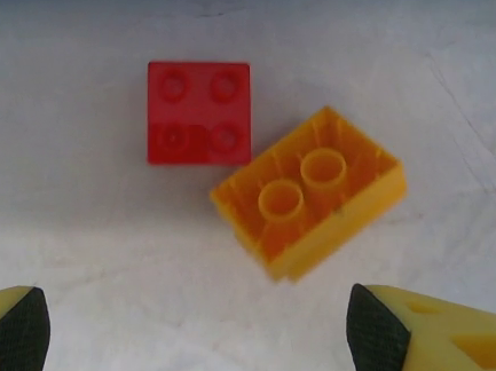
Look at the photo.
**Is the distance from the gripper's pointing line to the orange-yellow brick at (x=309, y=190) at most 1.5 centimetres? Return a boolean.**
false

**With the orange-yellow brick at (x=309, y=190) as the reference, is the red brick at (x=198, y=111) to its left or right in the image?**
left

**To land on the orange-yellow brick at (x=309, y=190), should the red brick at (x=198, y=111) move up or down on screen?**
down

